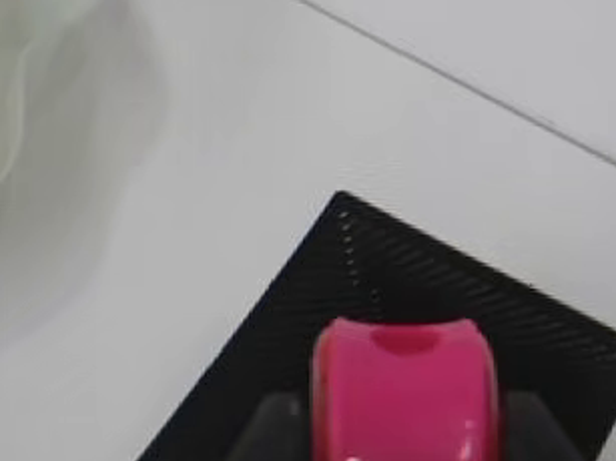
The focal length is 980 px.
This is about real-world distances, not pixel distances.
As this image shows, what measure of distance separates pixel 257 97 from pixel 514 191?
0.10m

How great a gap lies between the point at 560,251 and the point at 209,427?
0.16 m

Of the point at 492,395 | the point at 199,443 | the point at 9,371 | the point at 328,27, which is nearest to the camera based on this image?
the point at 492,395

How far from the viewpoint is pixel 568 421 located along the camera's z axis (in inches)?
7.05

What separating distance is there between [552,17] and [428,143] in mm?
71

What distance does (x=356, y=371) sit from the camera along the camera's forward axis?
0.354 ft

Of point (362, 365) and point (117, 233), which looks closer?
point (362, 365)

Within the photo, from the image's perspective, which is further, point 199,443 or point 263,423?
point 199,443

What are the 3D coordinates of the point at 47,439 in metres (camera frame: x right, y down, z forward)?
(-0.076, 0.062, 0.302)

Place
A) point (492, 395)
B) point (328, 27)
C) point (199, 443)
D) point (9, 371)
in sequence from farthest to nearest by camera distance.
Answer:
point (328, 27)
point (9, 371)
point (199, 443)
point (492, 395)

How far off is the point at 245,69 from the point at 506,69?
0.308 ft

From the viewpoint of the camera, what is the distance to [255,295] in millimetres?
315

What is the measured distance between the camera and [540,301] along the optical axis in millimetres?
189

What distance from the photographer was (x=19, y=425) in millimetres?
305

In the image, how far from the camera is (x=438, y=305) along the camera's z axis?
0.20 metres

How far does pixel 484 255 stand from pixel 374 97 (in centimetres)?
7.3

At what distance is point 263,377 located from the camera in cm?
19.1

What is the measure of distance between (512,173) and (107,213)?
0.14m

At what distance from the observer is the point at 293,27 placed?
36.5 cm

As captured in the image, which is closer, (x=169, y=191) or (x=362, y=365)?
(x=362, y=365)

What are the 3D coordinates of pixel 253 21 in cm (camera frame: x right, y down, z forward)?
(-2.0, -7.8, 36.9)

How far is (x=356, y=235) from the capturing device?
0.20m

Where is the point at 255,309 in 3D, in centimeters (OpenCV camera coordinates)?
(-1.0, 1.6, 19.5)
